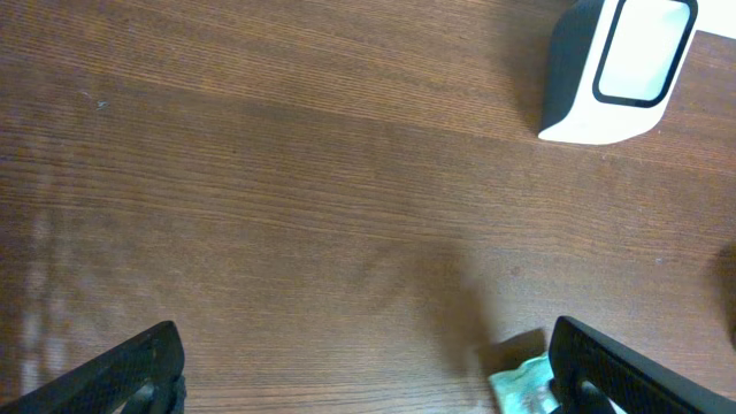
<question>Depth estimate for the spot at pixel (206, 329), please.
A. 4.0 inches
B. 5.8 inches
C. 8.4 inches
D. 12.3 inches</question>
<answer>D.</answer>
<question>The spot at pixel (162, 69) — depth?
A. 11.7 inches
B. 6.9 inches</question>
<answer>A.</answer>
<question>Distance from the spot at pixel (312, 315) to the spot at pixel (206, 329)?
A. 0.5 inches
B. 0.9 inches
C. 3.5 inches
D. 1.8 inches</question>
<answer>C.</answer>
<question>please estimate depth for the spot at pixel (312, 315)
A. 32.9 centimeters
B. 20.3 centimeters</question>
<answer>A.</answer>
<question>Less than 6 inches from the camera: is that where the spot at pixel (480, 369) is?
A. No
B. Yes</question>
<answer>A.</answer>
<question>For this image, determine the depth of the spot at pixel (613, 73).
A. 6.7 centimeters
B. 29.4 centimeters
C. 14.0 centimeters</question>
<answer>B.</answer>
